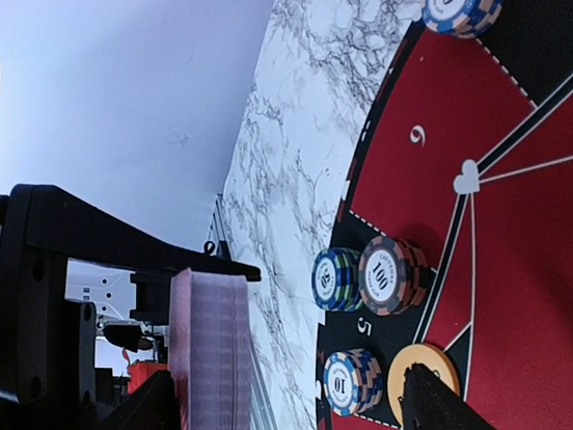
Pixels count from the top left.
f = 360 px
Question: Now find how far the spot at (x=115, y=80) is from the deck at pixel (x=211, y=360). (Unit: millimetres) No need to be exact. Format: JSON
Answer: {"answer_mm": 562}

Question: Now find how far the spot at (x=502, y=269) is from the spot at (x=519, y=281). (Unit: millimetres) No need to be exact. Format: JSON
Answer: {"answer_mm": 10}

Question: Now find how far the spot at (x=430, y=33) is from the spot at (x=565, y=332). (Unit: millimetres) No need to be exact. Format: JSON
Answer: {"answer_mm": 161}

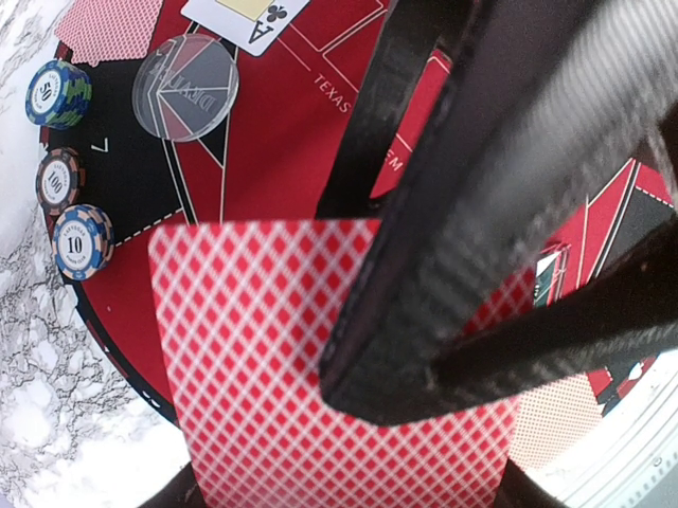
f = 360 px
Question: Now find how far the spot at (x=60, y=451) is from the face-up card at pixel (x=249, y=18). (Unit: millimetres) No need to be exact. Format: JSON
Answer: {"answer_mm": 354}

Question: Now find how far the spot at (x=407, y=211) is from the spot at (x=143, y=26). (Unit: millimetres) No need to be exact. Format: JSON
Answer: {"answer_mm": 222}

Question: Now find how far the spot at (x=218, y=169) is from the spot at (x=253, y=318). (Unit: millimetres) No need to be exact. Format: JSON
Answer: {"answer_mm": 142}

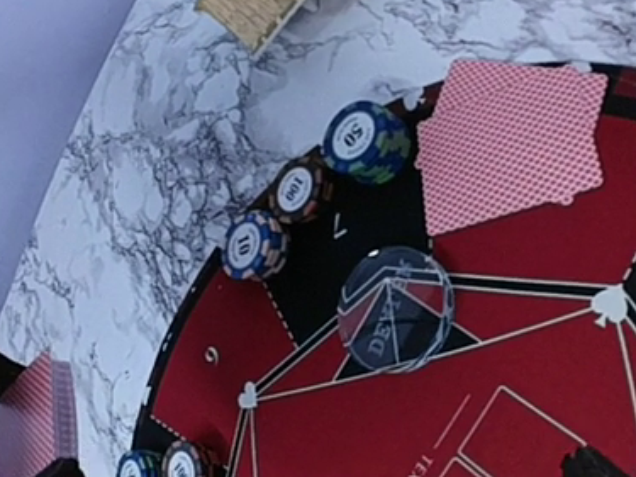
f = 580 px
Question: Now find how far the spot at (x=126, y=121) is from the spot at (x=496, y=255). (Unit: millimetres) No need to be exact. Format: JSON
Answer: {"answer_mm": 407}

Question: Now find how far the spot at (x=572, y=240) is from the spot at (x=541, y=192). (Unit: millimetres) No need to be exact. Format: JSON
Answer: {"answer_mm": 27}

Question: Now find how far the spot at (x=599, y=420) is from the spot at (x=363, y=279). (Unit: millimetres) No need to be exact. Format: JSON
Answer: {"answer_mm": 133}

